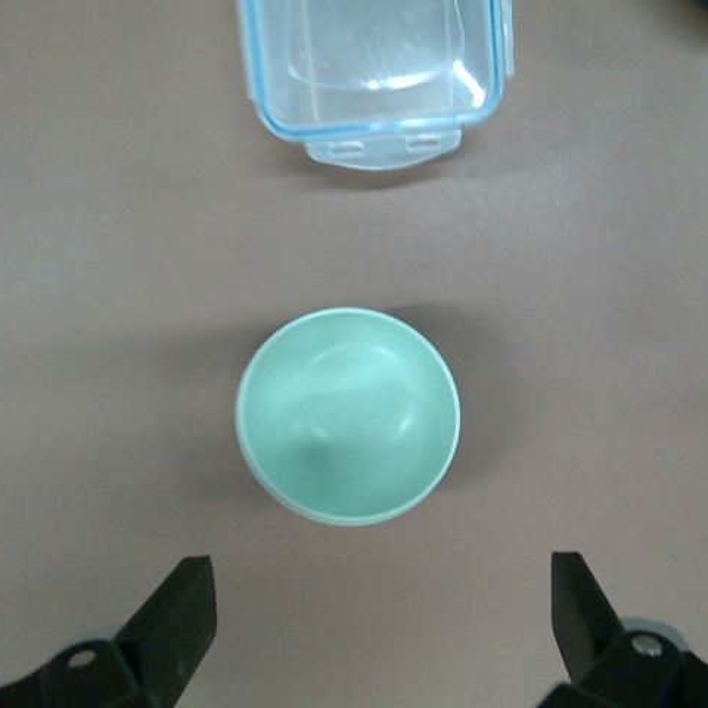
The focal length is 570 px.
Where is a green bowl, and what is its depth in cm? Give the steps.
Pixel: (347, 397)
Edges: (236, 416), (459, 416)
Apparent span = 459 - 236 = 223 px
Actual span ≈ 14.1 cm
Distance from the camera = focal length · actual span / apparent span = 570 · 14.1 / 223 = 36.0 cm
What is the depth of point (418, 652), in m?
0.422
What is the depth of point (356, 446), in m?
0.392
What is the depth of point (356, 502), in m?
0.374
